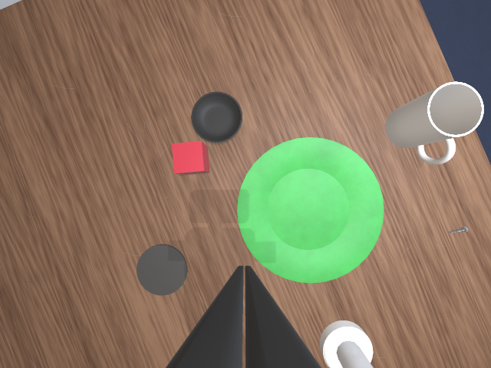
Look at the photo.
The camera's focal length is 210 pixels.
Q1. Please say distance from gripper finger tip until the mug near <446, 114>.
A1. about 17.2 inches

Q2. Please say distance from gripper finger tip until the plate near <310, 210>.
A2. about 11.2 inches

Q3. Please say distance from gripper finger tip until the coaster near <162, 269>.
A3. about 12.7 inches

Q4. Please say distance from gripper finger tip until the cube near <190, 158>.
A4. about 9.9 inches

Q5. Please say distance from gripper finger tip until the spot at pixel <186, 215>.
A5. about 11.3 inches

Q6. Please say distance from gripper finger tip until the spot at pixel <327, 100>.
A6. about 14.6 inches

